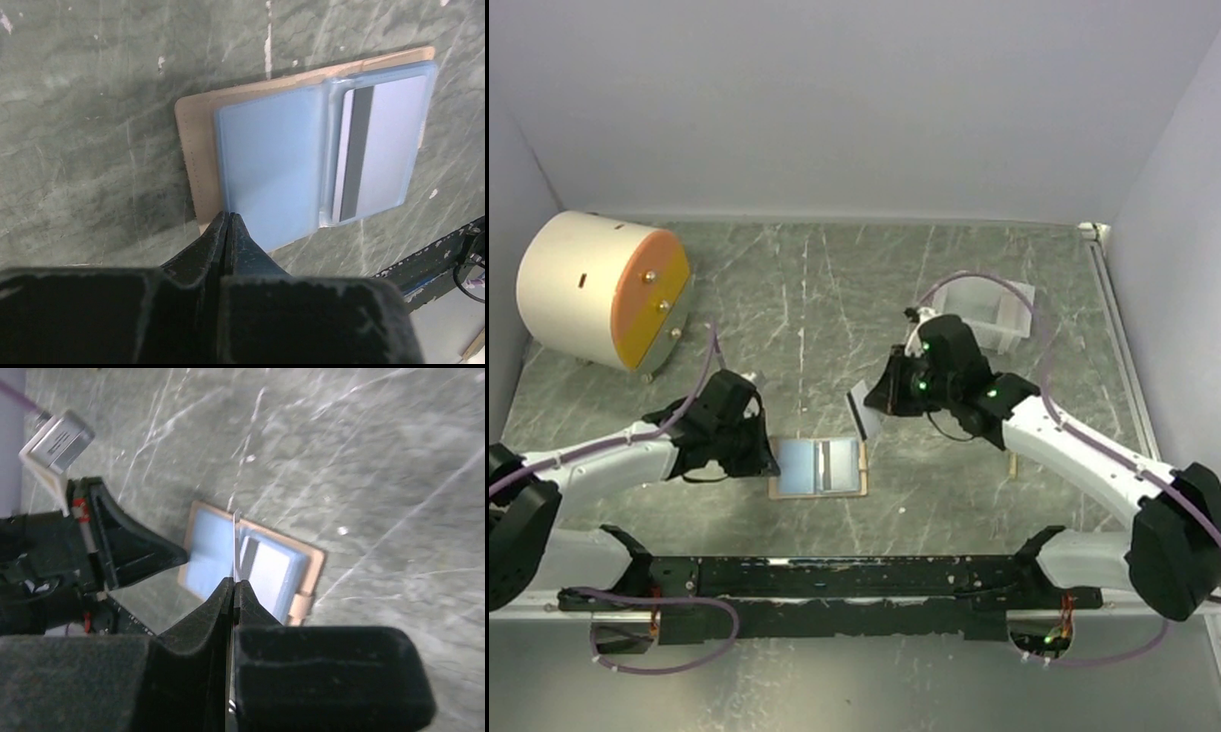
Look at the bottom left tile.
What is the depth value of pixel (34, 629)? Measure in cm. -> Close to 40.0cm.
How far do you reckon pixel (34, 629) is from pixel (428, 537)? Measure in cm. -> They're about 47.5cm apart.
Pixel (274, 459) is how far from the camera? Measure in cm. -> It's roughly 27.4cm from the lens.
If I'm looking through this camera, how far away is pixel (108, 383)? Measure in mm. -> Roughly 397mm.
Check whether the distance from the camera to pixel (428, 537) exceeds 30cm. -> No
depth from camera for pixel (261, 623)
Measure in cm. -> 8.8cm, roughly.
